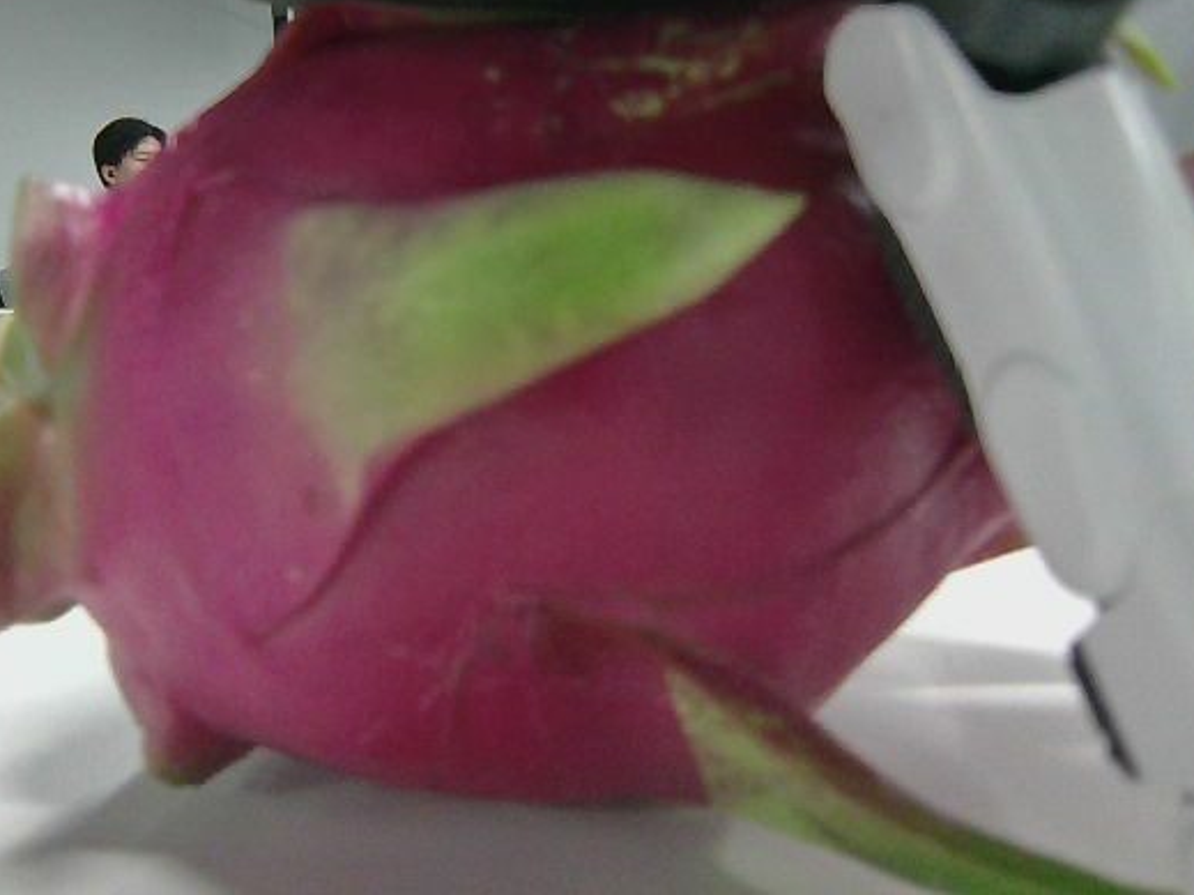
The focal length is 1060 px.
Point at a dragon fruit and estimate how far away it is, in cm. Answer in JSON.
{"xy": [491, 348], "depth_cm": 9.3}
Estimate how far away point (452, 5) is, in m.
0.095
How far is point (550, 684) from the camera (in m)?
0.107
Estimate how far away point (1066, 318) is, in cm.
6.5
